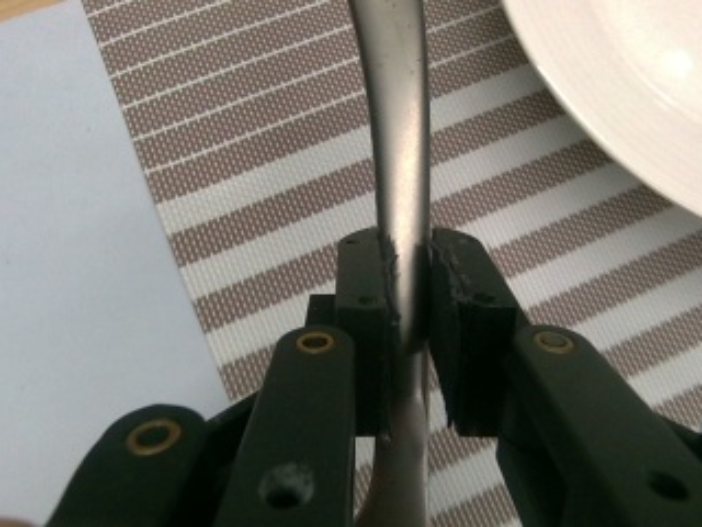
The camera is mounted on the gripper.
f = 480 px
closest to cam between the metal utensil at pixel (391,121) and the striped placemat at pixel (255,165)? Answer: Of the metal utensil at pixel (391,121) and the striped placemat at pixel (255,165), the one in front from the camera's view is the metal utensil.
Now find how far the striped placemat at pixel (255,165) is from the white plate at pixel (685,99). Answer: Measured point to point, the white plate at pixel (685,99) and the striped placemat at pixel (255,165) are 15.5 cm apart.
Is point (189,446) more in the foreground than the white plate at pixel (685,99)? Answer: yes
Compared to point (369,247), how much farther from the lens is point (115,148)? Answer: The additional distance from the camera to point (115,148), beyond point (369,247), is 6.8 cm.
What's the front-to-back distance from point (398,176) to point (637,110), relative to the camera? Answer: Along the optical axis, point (637,110) lies beyond point (398,176) by 4.4 cm.
Need to know the nearer one: point (589,400) or point (468,64). Answer: Of point (589,400) and point (468,64), the shallower in depth is point (589,400).
